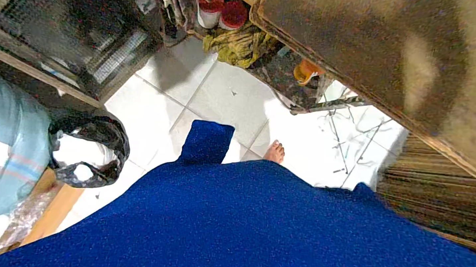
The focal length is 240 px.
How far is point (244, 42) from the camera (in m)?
0.99
